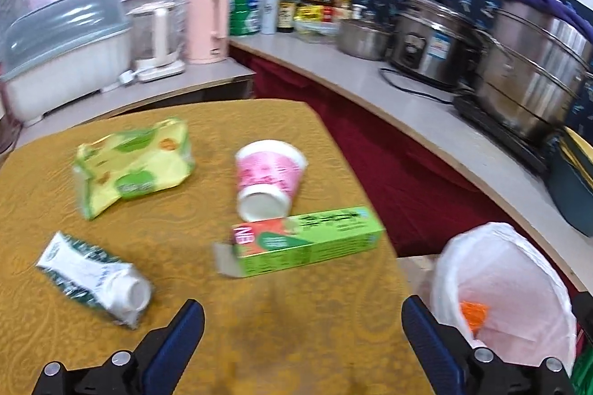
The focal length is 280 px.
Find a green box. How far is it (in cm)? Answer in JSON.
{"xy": [293, 241], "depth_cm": 25.4}
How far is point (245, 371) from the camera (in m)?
0.20
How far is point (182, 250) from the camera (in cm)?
26.2
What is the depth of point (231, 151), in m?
0.38
